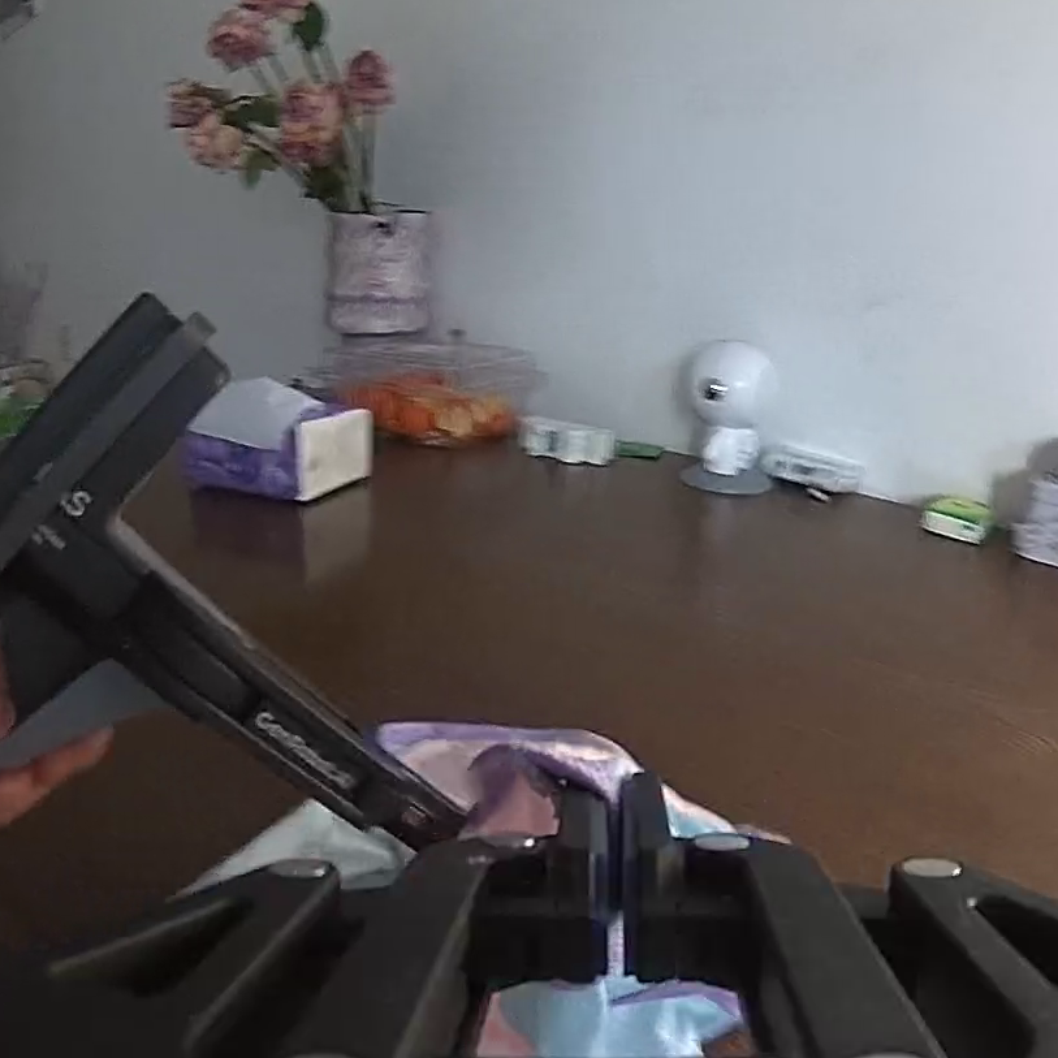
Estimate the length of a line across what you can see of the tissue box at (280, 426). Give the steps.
True size ~ 9.4 cm
Opposite edges: (270, 498), (286, 387)
Size in the image = sqrt((286 - 270)**2 + (498 - 387)**2) = 112 px
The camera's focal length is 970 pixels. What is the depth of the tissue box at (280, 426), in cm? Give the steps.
Depth = focal length * true size / size in the image = 970 * 9.4 / 112 = 81.4 cm
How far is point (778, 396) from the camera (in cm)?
92.3
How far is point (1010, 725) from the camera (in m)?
0.478
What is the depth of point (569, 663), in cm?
53.3
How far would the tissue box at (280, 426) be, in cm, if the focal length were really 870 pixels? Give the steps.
Depth = focal length * true size / size in the image = 870 * 9.4 / 112 = 73.0 cm
